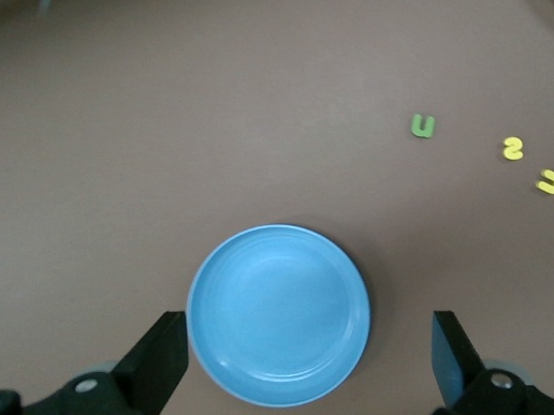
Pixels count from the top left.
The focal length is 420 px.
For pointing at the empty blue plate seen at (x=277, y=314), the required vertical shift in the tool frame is down.
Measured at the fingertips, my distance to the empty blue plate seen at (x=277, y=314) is 32.6 centimetres.
